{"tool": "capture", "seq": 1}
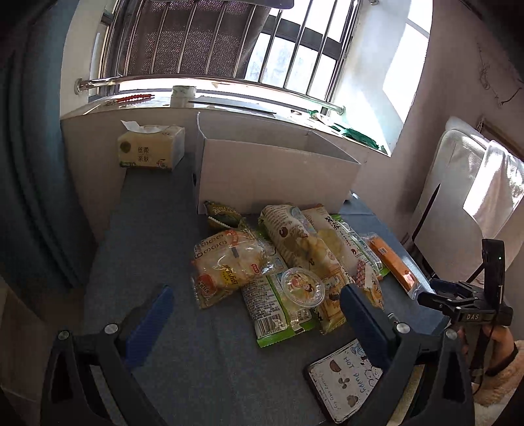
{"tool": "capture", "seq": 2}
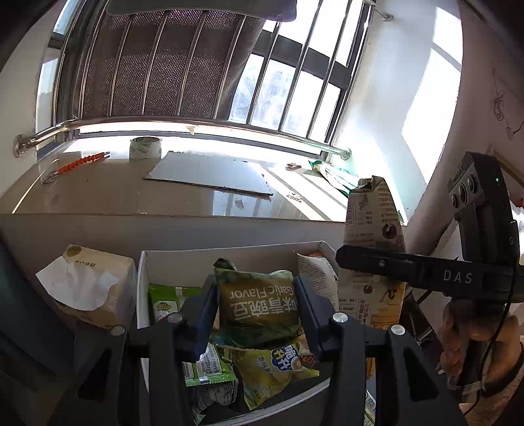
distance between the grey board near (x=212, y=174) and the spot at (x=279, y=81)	45.2 cm
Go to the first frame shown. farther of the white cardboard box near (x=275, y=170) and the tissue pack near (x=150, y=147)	the tissue pack
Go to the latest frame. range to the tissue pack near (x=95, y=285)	18.5 cm
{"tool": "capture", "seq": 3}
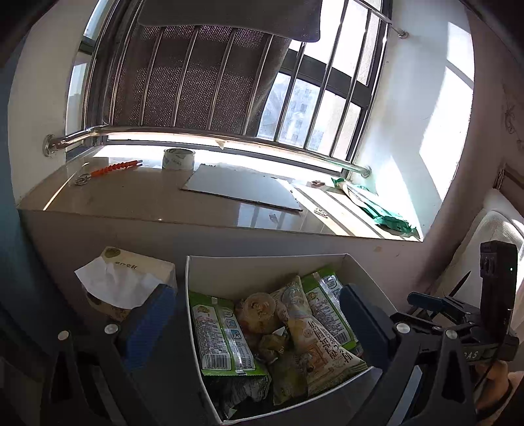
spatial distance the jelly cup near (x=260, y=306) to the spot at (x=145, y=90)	73.6 cm
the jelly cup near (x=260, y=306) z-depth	27.8 cm
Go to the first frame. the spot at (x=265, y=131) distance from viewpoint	43.5 cm
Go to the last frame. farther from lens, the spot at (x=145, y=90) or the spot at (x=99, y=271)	the spot at (x=145, y=90)
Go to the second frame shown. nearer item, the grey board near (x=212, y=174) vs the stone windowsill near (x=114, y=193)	the stone windowsill
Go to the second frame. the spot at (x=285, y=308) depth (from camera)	10.0 cm
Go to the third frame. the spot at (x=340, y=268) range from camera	36.0 cm
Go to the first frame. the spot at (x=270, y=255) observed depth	24.9 cm
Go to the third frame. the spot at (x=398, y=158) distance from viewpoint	66.1 cm
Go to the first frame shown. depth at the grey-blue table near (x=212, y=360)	15.0 cm
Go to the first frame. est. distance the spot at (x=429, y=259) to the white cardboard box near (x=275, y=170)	89.6 cm
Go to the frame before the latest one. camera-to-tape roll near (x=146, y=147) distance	43.5 cm
